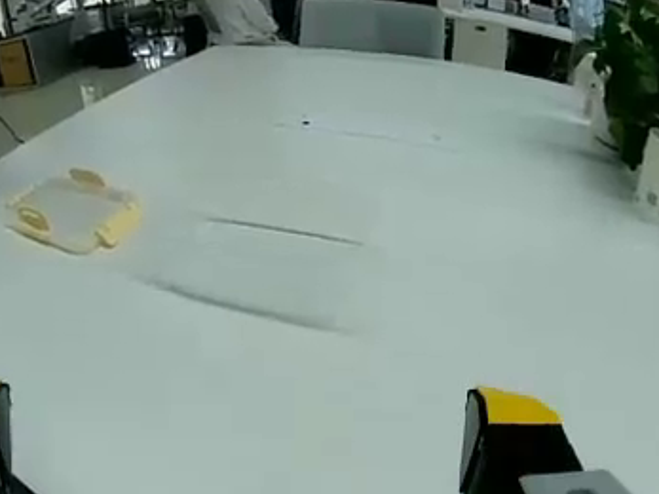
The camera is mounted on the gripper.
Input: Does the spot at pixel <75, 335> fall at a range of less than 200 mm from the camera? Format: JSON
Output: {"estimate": false}
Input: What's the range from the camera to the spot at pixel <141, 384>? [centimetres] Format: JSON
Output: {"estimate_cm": 25.1}
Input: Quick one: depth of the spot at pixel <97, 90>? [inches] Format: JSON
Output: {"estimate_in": 124.7}
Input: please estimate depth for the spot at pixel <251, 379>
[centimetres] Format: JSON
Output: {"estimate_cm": 26.7}
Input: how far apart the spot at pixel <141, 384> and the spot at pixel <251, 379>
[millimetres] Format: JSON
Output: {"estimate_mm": 79}
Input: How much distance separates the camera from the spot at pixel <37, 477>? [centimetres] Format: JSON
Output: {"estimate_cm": 17.7}
